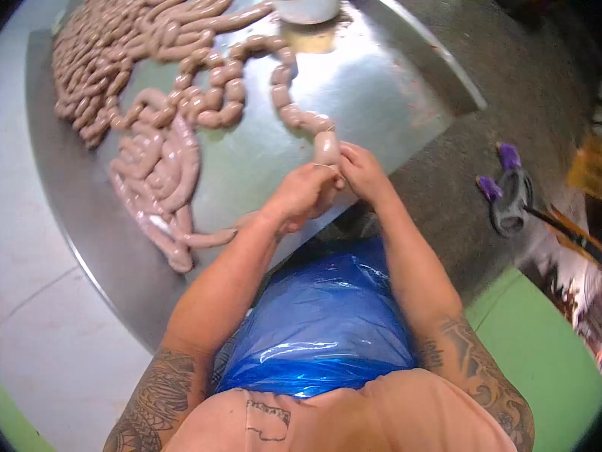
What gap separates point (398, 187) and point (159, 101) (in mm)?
1224

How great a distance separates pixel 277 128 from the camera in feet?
1.508

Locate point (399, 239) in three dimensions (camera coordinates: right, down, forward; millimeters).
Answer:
(158, 20, 346)

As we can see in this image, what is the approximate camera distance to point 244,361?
8.95 inches

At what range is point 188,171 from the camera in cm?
49.8

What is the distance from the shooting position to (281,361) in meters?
0.227

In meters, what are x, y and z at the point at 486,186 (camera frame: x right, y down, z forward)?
(1.154, -0.251, 1.079)

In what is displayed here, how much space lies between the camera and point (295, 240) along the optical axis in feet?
1.774

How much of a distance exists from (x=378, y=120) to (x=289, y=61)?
8.63 inches

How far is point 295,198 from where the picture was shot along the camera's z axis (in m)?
0.300

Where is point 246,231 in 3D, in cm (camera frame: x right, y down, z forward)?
(-7.2, 0.7, 29.9)

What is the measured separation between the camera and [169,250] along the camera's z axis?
0.574 metres

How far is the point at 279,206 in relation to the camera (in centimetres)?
30.1

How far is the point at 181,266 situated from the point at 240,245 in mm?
392

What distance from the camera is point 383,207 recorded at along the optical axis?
348mm
